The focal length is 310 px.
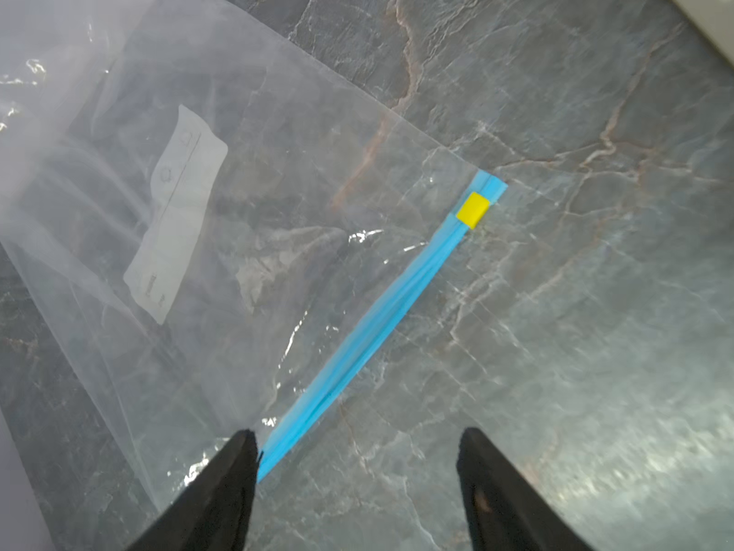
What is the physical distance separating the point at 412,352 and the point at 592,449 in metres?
0.090

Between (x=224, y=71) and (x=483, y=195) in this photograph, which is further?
(x=224, y=71)

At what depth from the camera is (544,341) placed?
0.500ft

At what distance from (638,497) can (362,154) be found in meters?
0.201

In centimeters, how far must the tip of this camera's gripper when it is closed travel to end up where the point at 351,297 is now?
8.9

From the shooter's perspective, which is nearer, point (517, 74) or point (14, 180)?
point (517, 74)

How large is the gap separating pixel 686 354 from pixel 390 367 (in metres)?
0.129

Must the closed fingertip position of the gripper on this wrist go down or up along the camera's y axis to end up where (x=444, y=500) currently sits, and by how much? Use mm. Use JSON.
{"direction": "down", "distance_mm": 65}

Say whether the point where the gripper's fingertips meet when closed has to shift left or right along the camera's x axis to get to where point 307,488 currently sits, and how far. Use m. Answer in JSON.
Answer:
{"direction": "left", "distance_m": 0.034}

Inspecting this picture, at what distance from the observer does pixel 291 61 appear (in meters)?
0.179

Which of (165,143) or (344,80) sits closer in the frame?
(344,80)

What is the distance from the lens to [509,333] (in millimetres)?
157

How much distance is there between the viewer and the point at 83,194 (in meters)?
0.239

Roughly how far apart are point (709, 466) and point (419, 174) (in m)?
0.172

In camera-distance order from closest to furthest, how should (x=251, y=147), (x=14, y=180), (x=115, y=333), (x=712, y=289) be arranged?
(x=712, y=289) < (x=251, y=147) < (x=115, y=333) < (x=14, y=180)

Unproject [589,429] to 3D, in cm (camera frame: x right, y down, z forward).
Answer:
(10.3, 6.7, 15.0)

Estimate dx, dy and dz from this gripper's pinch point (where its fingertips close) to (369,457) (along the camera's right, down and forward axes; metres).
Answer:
(0.006, 0.051, 0.088)

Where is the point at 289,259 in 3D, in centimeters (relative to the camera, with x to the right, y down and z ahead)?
(-4.8, -0.9, 18.7)

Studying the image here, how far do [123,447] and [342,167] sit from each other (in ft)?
0.913

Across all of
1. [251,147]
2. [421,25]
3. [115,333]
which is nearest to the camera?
[421,25]

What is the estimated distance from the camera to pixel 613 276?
14.3 centimetres

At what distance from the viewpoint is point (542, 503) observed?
2.67 inches

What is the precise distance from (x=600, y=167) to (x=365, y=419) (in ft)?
0.546

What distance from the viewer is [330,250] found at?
17.9 cm

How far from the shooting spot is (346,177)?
17.4 centimetres

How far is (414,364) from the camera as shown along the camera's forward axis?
171mm

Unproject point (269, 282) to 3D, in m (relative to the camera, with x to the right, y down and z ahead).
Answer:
(-0.062, 0.004, 0.193)
